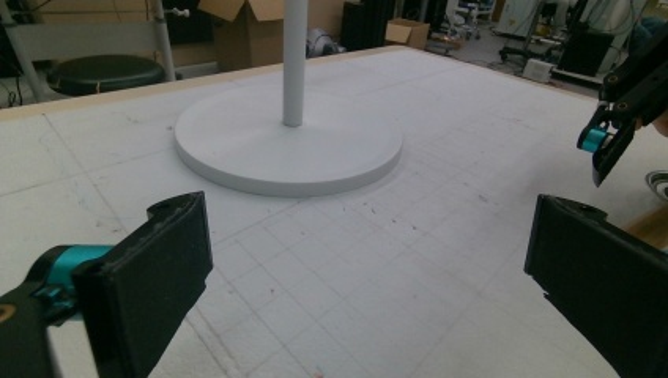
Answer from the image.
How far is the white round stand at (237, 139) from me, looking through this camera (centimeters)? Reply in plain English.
The depth is 29.5 cm.
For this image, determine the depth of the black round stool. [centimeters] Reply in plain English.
Somewhere near 99.9 cm.
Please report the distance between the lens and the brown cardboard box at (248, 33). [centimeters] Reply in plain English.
I'd say 206.5 cm.
